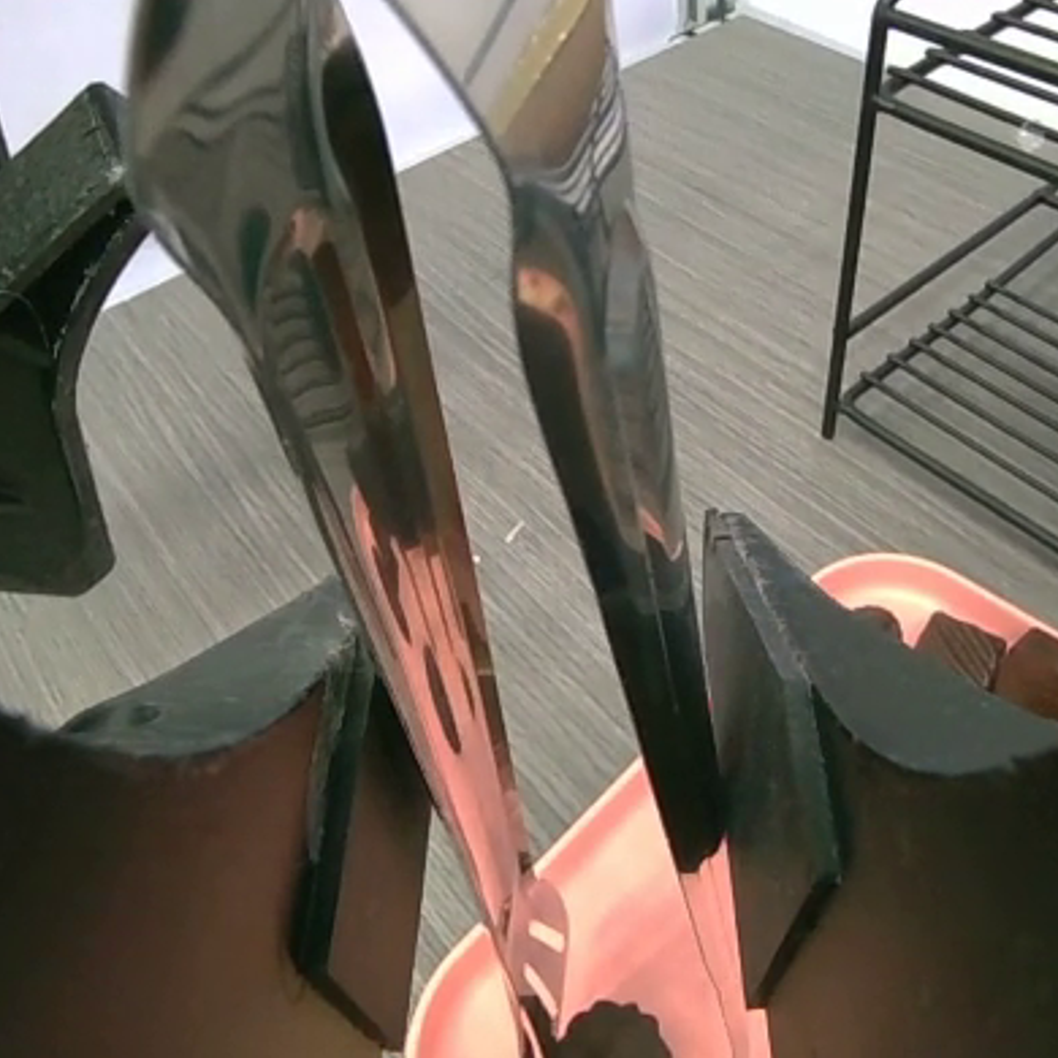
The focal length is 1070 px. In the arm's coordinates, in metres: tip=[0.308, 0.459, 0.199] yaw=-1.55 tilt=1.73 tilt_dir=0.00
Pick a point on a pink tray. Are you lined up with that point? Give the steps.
Pink tray: at (633, 950)
Where the gripper would land if lowered vertically: (635, 1006)
Gap right in the image: about -0.001 m
Gap up in the image: about 0.015 m
Image right, in the arm's axes = (cos(yaw), sin(yaw)) = (cos(-1.55), sin(-1.55)) = (0.021, -1.000)
Image up, in the arm's axes = (-sin(yaw), cos(yaw)) = (1.000, 0.021)
Move = gap right * image right + gap up * image up = -0.001 * (0.021, -1.000) + 0.015 * (1.000, 0.021) = (0.015, 0.001) m
Target = tip + move = (0.308, 0.459) + (0.015, 0.001) = (0.323, 0.460) m
Length of the move = sqrt(0.015^2 + 0.001^2) = 0.015 m
Lined up (within 0.02 m)? 0.015 < 0.02, so yes
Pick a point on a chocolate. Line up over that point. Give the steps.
Chocolate: at (1048, 674)
Where the gripper would land if lowered vertically: (635, 1006)
Gap right in the image: about 0.121 m
Gap up in the image: about 0.078 m
Image right, in the arm's axes = (cos(yaw), sin(yaw)) = (cos(-1.55), sin(-1.55)) = (0.021, -1.000)
Image up, in the arm's axes = (-sin(yaw), cos(yaw)) = (1.000, 0.021)
Move = gap right * image right + gap up * image up = 0.121 * (0.021, -1.000) + 0.078 * (1.000, 0.021) = (0.081, -0.119) m
Target = tip + move = (0.308, 0.459) + (0.081, -0.119) = (0.389, 0.340) m
Length of the move = sqrt(0.081^2 + (-0.119)^2) = 0.144 m
Lined up before moving (within 0.02 m)? 0.144 >= 0.02, so no
